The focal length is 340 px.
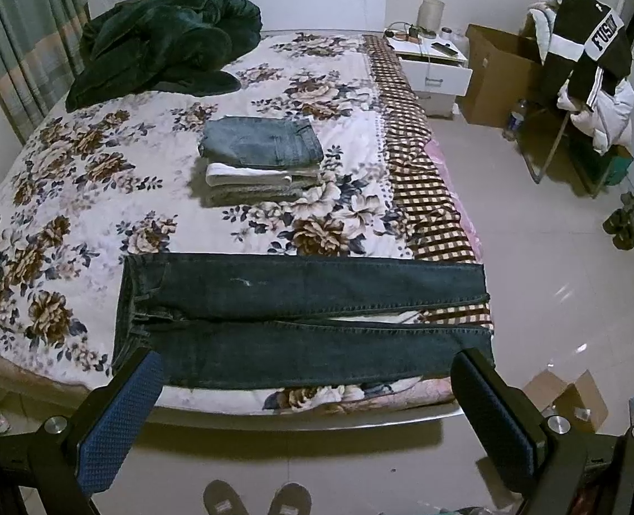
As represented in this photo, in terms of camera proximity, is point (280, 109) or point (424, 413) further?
point (280, 109)

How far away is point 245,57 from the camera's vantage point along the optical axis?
1.295 metres

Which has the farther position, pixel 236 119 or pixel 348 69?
pixel 348 69

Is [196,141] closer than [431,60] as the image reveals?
Yes

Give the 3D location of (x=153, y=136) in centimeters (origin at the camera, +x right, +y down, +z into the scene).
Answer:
(-53.8, -39.9, 98.4)

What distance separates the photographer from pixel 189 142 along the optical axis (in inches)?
38.07

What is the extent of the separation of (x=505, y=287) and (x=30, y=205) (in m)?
1.776

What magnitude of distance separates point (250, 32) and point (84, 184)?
3.446 ft

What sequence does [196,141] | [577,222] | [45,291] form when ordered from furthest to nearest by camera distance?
[577,222], [196,141], [45,291]

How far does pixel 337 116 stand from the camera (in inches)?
41.15

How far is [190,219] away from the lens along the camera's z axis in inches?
31.92

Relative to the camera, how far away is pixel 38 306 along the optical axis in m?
0.662

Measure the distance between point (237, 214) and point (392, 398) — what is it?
55.3 centimetres

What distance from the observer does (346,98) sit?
3.649ft

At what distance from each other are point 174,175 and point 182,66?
1.840 feet

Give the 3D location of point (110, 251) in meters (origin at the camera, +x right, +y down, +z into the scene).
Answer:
(-0.523, -0.013, 0.755)

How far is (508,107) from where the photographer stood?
161.4cm

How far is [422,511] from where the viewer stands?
79.6 cm

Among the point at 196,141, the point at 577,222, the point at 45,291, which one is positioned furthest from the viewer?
the point at 577,222

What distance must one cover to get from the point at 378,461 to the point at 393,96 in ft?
4.053

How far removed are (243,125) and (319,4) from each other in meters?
1.162

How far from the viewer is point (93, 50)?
1138 mm

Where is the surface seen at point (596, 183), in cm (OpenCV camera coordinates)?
(166.9, -42.6, 148.4)
